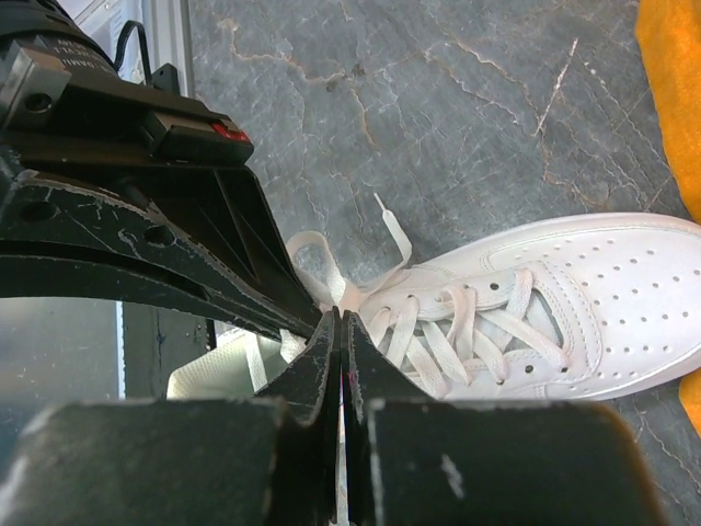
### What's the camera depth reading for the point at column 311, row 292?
19.0 cm.

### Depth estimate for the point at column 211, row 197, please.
17.0 cm.

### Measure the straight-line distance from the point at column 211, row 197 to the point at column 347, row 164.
18.4 cm.

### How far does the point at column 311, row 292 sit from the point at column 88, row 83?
11.0 cm.

